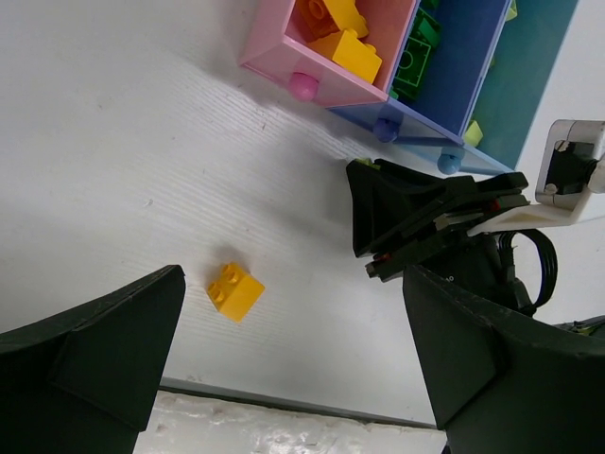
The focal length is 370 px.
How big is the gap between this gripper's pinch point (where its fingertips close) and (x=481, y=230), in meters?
0.117

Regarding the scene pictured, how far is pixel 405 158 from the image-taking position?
1.096 feet

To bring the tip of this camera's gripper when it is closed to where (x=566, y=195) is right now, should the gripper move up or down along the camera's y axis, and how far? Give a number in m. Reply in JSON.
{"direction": "up", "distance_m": 0.033}

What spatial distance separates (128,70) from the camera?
219 millimetres

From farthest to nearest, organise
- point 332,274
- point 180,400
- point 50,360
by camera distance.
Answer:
point 332,274, point 180,400, point 50,360

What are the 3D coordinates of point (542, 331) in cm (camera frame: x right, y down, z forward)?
(5.1, 2.1, 7.8)

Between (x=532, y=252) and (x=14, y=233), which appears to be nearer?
(x=14, y=233)

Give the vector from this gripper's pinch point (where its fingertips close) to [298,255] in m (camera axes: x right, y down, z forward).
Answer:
(0.000, 0.003, 0.155)

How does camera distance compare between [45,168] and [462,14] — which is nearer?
[45,168]

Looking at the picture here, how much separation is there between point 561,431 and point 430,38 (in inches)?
11.73

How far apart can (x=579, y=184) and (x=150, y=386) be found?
0.627 feet

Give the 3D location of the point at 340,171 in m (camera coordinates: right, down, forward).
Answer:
(0.029, -0.050, 0.306)

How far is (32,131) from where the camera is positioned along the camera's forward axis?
0.671 feet

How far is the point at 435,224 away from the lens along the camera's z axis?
214 millimetres

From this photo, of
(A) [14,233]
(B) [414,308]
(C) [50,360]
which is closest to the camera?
(C) [50,360]

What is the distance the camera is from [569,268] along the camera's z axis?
516 millimetres

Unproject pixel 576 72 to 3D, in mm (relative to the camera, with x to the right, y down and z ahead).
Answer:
(314, -185, 424)

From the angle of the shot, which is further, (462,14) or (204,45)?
(462,14)

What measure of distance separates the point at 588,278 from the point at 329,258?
18.47 inches

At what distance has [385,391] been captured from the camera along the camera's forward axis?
0.392m

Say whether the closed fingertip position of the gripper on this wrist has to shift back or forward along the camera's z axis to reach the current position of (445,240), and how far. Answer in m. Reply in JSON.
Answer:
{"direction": "forward", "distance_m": 0.055}

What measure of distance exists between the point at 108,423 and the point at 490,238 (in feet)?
0.680

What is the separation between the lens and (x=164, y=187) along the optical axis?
0.244 meters

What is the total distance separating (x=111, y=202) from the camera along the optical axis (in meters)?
0.231

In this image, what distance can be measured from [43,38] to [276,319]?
0.239m

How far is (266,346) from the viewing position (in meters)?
0.309

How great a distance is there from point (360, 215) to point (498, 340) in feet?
0.701
